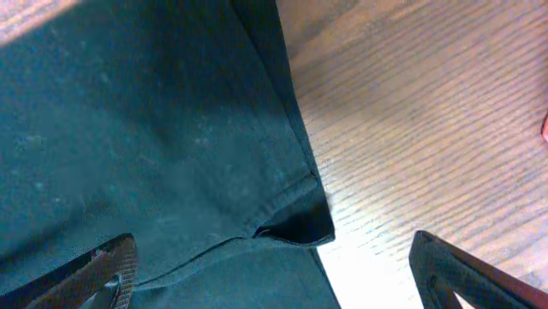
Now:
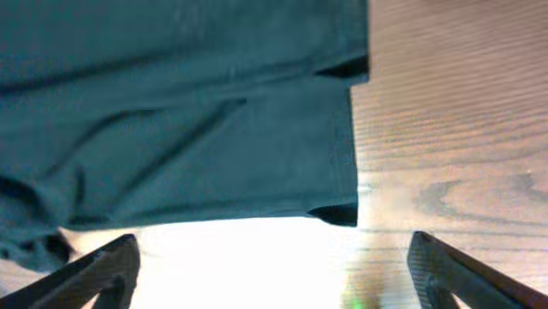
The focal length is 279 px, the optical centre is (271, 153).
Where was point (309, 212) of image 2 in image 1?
out of view
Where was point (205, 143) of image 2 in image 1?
out of view
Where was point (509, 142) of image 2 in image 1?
[491, 243]
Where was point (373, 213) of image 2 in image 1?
out of view
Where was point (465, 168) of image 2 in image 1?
hidden
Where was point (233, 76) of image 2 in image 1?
hidden
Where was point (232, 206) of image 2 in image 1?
out of view
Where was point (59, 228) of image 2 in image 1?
out of view
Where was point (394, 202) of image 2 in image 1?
out of view
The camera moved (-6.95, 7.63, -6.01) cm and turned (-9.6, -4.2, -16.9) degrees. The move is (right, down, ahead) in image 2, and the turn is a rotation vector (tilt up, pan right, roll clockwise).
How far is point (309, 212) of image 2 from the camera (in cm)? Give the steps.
Match in image 1: out of view, so can't triangulate
Depth by eye ≈ 28.0 cm
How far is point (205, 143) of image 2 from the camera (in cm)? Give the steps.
Match in image 1: out of view, so can't triangulate
Depth by eye ≈ 27.1 cm
